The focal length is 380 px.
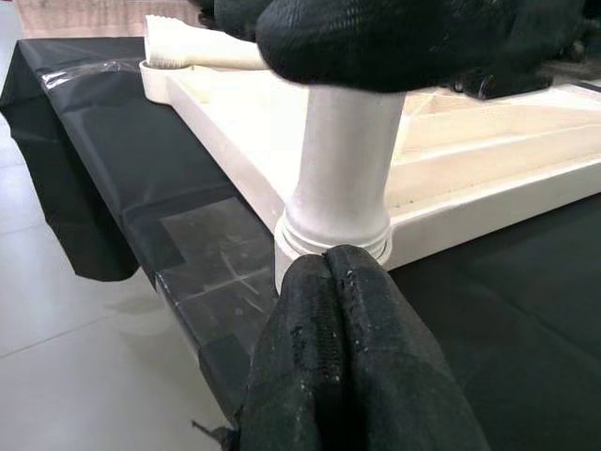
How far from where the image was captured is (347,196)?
0.135 metres

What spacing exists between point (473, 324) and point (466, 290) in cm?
2.1

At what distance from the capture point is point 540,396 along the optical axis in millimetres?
157

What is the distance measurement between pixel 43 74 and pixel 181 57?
171mm

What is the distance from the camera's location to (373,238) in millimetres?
145

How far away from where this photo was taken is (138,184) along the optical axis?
258mm

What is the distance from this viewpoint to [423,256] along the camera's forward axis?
203 mm

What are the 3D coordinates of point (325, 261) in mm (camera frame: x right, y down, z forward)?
(5, 8, 88)

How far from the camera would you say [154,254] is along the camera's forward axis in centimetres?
20.6

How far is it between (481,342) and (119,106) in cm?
36.2

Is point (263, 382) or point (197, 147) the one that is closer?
point (263, 382)

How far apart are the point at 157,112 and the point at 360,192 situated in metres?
0.290

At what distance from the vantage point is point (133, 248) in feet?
0.704

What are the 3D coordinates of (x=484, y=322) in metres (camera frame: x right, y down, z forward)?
(0.087, 0.046, 0.187)

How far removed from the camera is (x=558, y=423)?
14.7cm

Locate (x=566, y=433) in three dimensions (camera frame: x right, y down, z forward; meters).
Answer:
(0.098, 0.077, 0.144)

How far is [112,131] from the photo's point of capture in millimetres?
321

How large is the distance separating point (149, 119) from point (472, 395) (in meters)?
0.325

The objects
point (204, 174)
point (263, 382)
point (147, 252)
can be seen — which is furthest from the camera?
point (204, 174)

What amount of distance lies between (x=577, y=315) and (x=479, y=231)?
6.4cm

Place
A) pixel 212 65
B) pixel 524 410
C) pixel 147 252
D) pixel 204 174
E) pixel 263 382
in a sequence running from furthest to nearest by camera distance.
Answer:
1. pixel 212 65
2. pixel 204 174
3. pixel 147 252
4. pixel 524 410
5. pixel 263 382

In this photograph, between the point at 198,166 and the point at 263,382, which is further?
the point at 198,166

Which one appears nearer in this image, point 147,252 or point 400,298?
point 400,298
